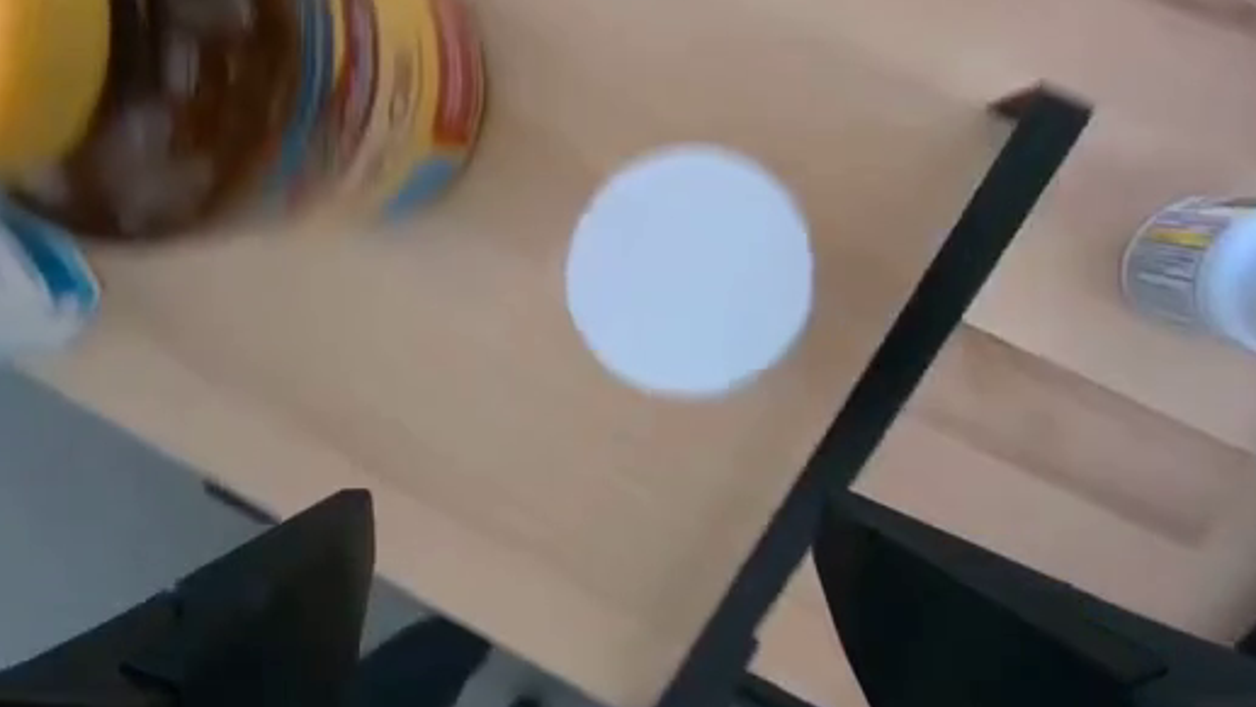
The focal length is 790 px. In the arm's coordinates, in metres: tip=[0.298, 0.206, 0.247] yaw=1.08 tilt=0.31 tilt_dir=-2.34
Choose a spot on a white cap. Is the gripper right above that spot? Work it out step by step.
White cap: pixel (688, 258)
Spot straight below the gripper: (689, 350)
Offset right in the picture ≈ 0.005 m
Offset up in the picture ≈ 0.031 m
Picture right, in the arm's axes = (cos(yaw), sin(yaw)) = (cos(1.08), sin(1.08)) = (0.471, 0.882)
Picture up, in the arm's axes = (-sin(yaw), cos(yaw)) = (-0.882, 0.471)
Move = offset right × picture right + offset up × picture up = 0.005 × (0.471, 0.882) + 0.031 × (-0.882, 0.471) = (-0.025, 0.019) m
Goal = tip + move = (0.298, 0.206) + (-0.025, 0.019) = (0.273, 0.225) m
Distance to move = √((-0.025)² + 0.019²) = 0.031 m
Lined up (within 0.02 m)? 0.031 ≥ 0.02, so no
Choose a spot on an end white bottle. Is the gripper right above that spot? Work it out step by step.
End white bottle: pixel (1218, 258)
Spot straight below the gripper: (689, 350)
Offset right in the picture ≈ 0.153 m
Offset up in the picture ≈ 0.021 m
Picture right, in the arm's axes = (cos(yaw), sin(yaw)) = (cos(1.08), sin(1.08)) = (0.471, 0.882)
Picture up, in the arm's axes = (-sin(yaw), cos(yaw)) = (-0.882, 0.471)
Move = offset right × picture right + offset up × picture up = 0.153 × (0.471, 0.882) + 0.021 × (-0.882, 0.471) = (0.054, 0.145) m
Goal = tip + move = (0.298, 0.206) + (0.054, 0.145) = (0.352, 0.351) m
Distance to move = √(0.054² + 0.145²) = 0.155 m
Lined up (within 0.02 m)? 0.155 ≥ 0.02, so no
